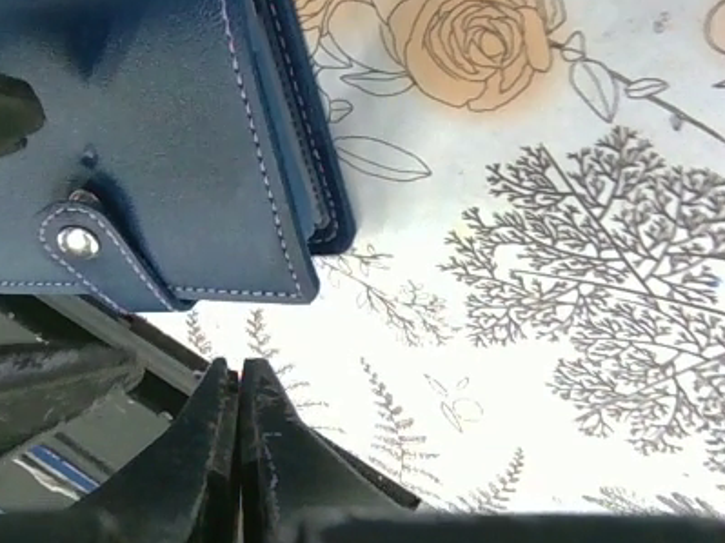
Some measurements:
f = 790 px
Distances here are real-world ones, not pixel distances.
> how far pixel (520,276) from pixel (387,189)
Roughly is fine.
3 cm
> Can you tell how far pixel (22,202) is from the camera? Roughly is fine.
18 cm
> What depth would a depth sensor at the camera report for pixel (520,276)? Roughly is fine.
17 cm
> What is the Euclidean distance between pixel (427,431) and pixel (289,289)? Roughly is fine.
6 cm
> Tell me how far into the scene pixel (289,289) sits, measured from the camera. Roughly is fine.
17 cm
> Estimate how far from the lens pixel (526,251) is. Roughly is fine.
16 cm
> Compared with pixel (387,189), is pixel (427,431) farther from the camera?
Yes
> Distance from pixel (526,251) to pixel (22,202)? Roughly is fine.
11 cm
